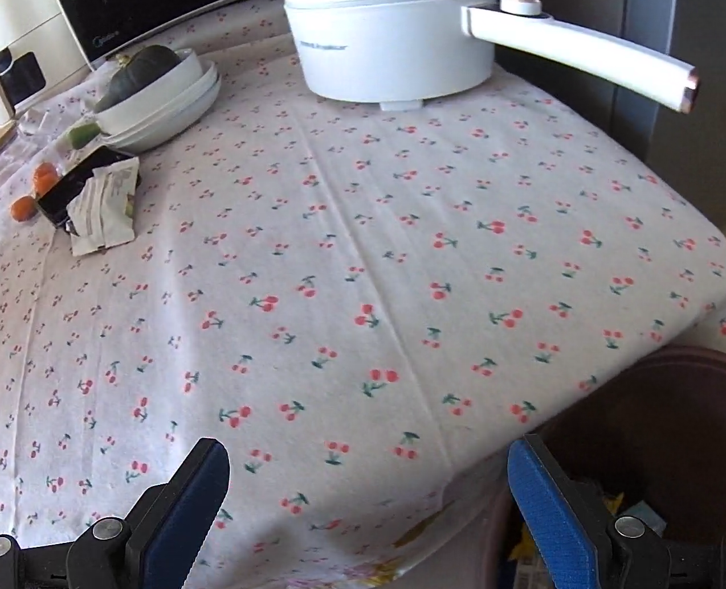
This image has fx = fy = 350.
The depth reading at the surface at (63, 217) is 35.1 cm.
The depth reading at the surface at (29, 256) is 37.6 cm.
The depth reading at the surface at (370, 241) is 27.2 cm.
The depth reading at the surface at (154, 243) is 33.0 cm.
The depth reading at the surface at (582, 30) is 25.4 cm.
